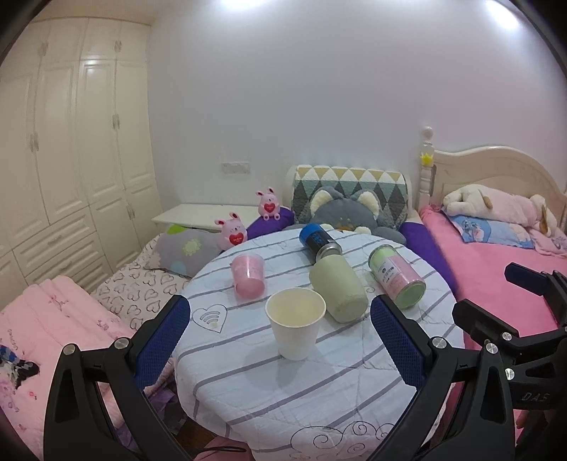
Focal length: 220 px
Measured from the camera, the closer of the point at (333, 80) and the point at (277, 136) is the point at (333, 80).
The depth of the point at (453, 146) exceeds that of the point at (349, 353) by 671 millimetres.
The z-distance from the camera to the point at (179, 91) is 1386 millimetres.
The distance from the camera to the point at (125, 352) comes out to 57 millimetres.
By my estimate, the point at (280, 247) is 556 millimetres from the camera.
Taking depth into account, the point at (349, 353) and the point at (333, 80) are 1353 millimetres apart.
